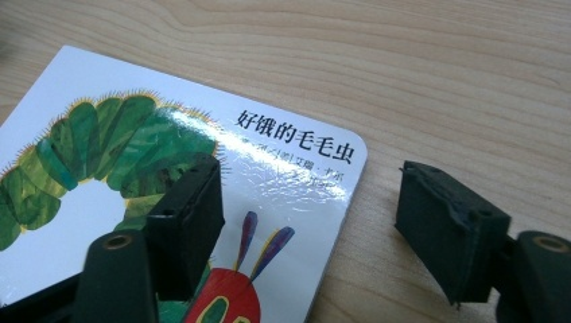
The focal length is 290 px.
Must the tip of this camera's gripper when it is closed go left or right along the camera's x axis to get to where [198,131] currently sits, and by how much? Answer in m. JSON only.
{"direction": "left", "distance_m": 0.047}

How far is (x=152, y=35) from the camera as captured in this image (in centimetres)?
17.4

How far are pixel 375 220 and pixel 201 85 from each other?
98 mm

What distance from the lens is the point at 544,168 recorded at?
0.347 ft

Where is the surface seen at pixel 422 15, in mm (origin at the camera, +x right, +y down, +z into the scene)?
(66, -70, 140)

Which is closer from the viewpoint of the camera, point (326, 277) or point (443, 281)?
point (443, 281)

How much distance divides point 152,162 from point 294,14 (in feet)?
0.347

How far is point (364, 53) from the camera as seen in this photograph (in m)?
0.139

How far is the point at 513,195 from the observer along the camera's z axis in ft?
0.343

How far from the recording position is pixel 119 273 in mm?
52

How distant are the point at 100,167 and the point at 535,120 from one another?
7.23 inches

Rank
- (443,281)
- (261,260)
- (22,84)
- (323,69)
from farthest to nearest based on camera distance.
(22,84)
(323,69)
(261,260)
(443,281)

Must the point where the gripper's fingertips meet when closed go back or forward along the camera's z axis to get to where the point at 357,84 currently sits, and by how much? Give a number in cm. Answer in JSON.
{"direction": "forward", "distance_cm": 2.1}

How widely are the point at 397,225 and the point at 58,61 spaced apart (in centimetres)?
19.8

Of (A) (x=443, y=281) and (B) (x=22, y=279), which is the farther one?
(B) (x=22, y=279)

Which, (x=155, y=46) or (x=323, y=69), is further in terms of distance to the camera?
(x=155, y=46)

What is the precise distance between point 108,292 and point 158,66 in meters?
0.144

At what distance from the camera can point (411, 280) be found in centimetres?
10.1

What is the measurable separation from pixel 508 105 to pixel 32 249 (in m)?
0.206

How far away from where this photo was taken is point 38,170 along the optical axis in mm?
139

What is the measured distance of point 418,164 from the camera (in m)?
0.087

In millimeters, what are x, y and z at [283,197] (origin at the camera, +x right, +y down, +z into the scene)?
(-1, 13, 110)

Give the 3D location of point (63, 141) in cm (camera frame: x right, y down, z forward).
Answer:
(-10.9, -0.9, 14.3)

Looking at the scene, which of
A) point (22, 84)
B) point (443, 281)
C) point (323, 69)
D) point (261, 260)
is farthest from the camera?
point (22, 84)

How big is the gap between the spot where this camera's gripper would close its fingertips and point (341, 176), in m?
0.013

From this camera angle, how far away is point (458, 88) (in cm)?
12.3

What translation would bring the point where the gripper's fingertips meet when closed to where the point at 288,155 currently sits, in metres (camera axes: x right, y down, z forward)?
(-0.007, -0.009, 0.003)
